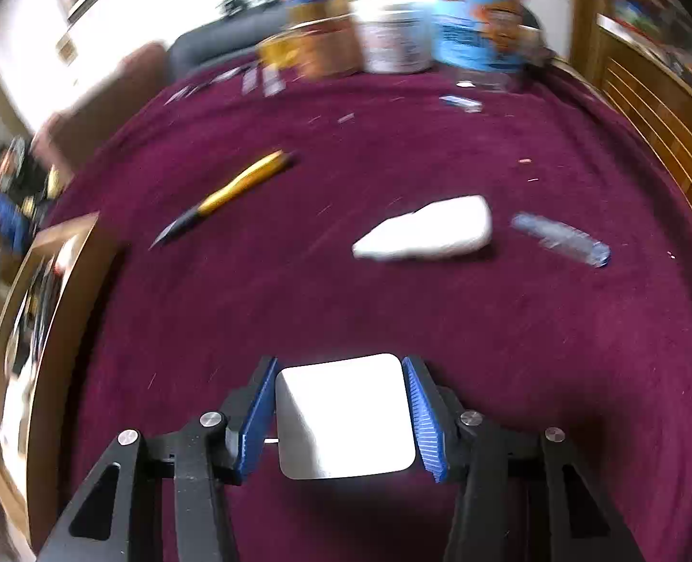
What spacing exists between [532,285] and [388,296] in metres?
0.08

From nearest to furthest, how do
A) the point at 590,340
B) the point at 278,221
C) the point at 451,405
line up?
the point at 451,405 < the point at 590,340 < the point at 278,221

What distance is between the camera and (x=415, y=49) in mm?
251

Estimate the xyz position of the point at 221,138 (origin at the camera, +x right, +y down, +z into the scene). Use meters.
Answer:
(-0.129, -0.150, 0.263)

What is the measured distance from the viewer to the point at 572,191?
0.16 m

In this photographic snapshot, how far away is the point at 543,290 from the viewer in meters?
0.13

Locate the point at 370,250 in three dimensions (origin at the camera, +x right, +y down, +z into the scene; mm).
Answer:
(12, -15, 147)

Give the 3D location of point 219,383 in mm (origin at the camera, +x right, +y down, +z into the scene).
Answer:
(-63, 51, 132)

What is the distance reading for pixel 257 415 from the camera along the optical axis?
82 mm

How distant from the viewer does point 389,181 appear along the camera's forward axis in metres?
0.18

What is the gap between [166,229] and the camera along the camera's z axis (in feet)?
0.64

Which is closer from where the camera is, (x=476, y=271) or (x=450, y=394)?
(x=450, y=394)

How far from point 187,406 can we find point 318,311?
0.283 ft

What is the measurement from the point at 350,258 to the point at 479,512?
13.2 cm

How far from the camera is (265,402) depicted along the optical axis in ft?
0.30

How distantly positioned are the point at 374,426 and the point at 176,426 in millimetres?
106

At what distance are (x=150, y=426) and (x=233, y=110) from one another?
0.34m

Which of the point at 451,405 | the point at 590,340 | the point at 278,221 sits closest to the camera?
the point at 451,405

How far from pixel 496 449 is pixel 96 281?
0.28 metres

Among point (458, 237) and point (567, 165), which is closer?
point (458, 237)

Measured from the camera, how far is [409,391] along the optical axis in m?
0.10

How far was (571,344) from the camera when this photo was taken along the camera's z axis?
11.1 centimetres

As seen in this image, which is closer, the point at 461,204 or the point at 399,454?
the point at 399,454
